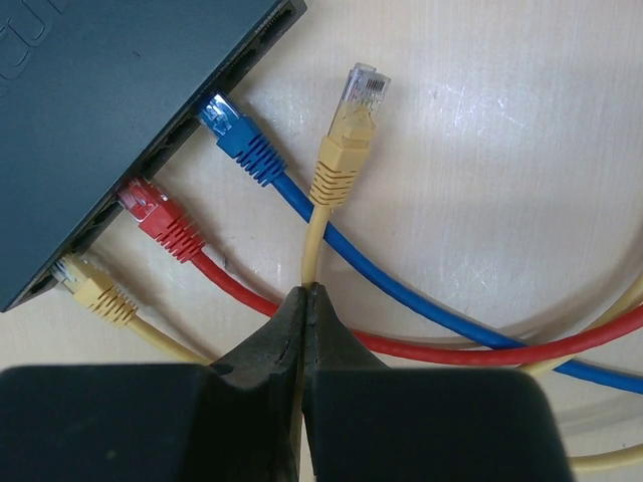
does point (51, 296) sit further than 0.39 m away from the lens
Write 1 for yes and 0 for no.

0

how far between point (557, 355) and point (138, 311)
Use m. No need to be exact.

0.17 m

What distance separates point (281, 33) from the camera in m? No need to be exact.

0.13 m

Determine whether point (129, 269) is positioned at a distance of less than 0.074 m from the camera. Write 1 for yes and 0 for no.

0

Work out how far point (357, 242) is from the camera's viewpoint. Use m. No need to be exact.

0.16 m

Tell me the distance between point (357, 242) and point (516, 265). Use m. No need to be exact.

0.06 m

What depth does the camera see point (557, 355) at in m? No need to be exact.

0.15 m

